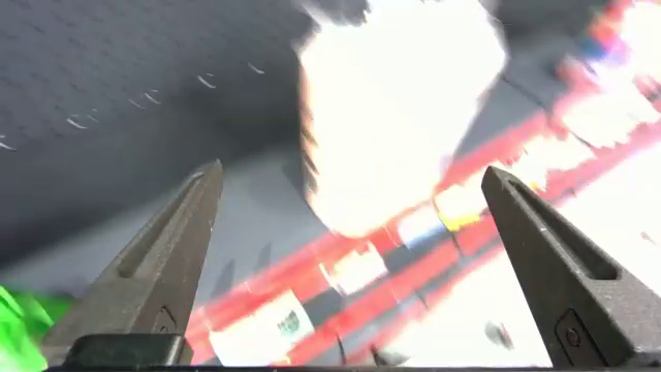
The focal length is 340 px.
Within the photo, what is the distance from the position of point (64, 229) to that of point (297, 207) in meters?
0.250

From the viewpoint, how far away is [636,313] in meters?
0.073

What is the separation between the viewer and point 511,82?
0.523 m

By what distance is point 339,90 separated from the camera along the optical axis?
0.231 metres

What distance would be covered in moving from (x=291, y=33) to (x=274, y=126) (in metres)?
0.143

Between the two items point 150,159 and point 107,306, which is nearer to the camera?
point 107,306

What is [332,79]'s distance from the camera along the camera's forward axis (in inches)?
9.01

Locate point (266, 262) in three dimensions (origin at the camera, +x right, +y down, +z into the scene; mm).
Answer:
(-67, 75, 357)

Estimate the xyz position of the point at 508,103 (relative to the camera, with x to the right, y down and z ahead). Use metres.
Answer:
(0.255, -0.126, 0.496)

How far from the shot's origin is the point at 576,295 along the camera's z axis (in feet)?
0.270

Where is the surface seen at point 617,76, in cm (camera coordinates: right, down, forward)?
(46.9, -18.8, 56.7)

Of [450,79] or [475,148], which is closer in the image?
[450,79]

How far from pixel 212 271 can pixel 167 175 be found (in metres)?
0.143

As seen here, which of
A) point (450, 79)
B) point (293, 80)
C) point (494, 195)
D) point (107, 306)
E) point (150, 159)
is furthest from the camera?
point (293, 80)

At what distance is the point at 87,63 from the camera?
38.1cm

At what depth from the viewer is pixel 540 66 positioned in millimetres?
553

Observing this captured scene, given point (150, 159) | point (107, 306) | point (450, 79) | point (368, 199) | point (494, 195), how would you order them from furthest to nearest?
point (150, 159)
point (368, 199)
point (450, 79)
point (494, 195)
point (107, 306)

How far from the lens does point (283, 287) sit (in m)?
0.350

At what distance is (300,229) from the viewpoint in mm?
382

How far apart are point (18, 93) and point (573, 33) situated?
82.5cm

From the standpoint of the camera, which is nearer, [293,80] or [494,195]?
[494,195]

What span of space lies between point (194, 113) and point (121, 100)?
0.087 meters

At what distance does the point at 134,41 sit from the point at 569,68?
0.612 meters
